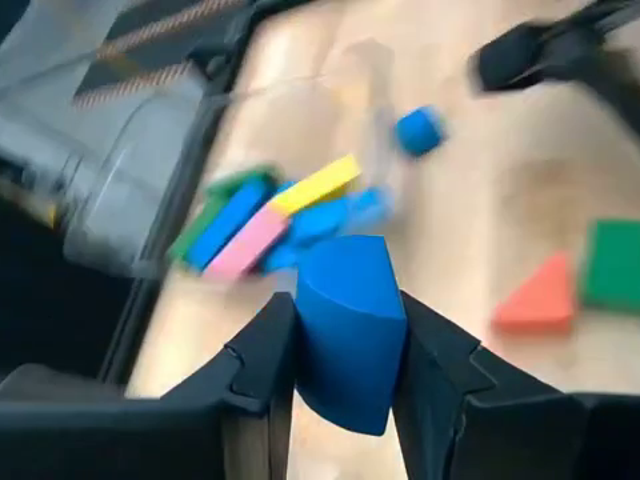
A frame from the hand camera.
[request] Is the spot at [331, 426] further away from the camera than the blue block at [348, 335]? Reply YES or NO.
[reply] YES
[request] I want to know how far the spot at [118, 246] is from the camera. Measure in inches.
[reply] ~15.9 in
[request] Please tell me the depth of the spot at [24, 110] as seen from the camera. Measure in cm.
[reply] ~362.4 cm
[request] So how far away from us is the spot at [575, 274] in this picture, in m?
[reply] ~0.268 m
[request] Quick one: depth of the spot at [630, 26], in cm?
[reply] ~33.4 cm
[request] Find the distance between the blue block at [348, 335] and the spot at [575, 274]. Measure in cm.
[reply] ~23.7 cm
